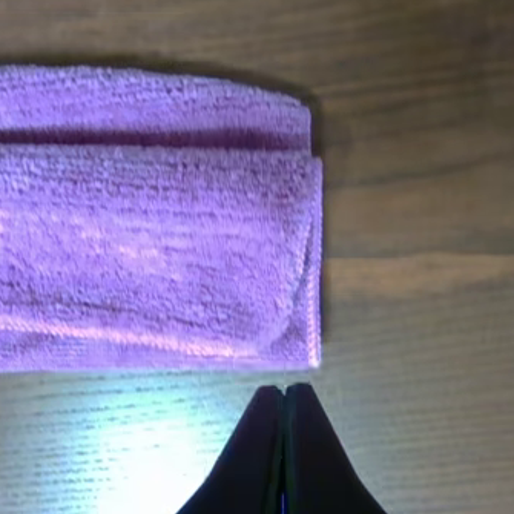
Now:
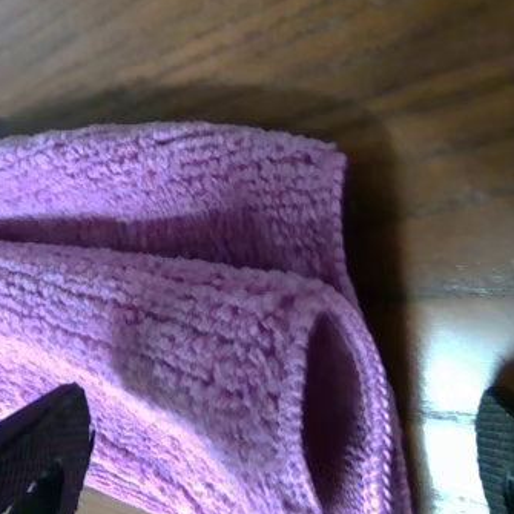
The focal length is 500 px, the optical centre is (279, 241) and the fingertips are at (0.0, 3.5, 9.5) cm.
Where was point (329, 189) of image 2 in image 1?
[306, 119]
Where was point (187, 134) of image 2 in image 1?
[219, 83]
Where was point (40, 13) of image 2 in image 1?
out of view
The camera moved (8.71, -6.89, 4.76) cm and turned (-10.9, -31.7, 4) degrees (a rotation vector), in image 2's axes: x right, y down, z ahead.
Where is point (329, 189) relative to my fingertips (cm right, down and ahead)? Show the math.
In image 1: (306, 119)
Lens distortion: small
Corrected for the turn = (306, 119) rotated by (10.9, 31.7, -4) degrees = (627, -45)
Parallax in x = 627 - 329 = 298 px
Pixels from centre = 627 - 279 = 348 px
Depth = (focal length · move right - pixels from centre · move ahead) / parallax = (500 · 8.71 - 348 · 4.76) / 298 = (4355 - 1656.48) / 298 = 2698.52 / 298 = 9.1 cm
Right of the camera = (x - centre x) · depth / focal length = (329 - 279) · 9.1 / 500 = 0.9 cm
Down from the camera = (y - centre y) · depth / focal length = (189 - 241) · 9.1 / 500 = -0.9 cm
Offset = (right, down, depth) - fingertips = (0.9, -0.9, 9.1) - (0.0, 3.5, 9.5) = (0.9, -4.4, -0.4) cm
If I closed now, would that point be between the fingertips? no
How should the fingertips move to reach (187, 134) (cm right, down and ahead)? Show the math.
In image 1: (219, 83)
Lens distortion: small
Corrected for the turn = (219, 83) rotated by (10.9, 31.7, -4) degrees = (501, -58)
Parallax in x = 501 - 187 = 314 px
Pixels from centre = 501 - 279 = 222 px
Depth = (focal length · move right - pixels from centre · move ahead) / parallax = (500 · 8.71 - 222 · 4.76) / 314 = (4355 - 1056.72) / 314 = 3298.28 / 314 = 10.5 cm
Right of the camera = (x - centre x) · depth / focal length = (187 - 279) · 10.5 / 500 = -1.9 cm
Down from the camera = (y - centre y) · depth / focal length = (134 - 241) · 10.5 / 500 = -2.2 cm
Offset = (right, down, depth) - fingertips = (-1.9, -2.2, 10.5) - (0.0, 3.5, 9.5) = (-1.9, -5.7, 1.0) cm
If I closed now, would that point be between the fingertips? no
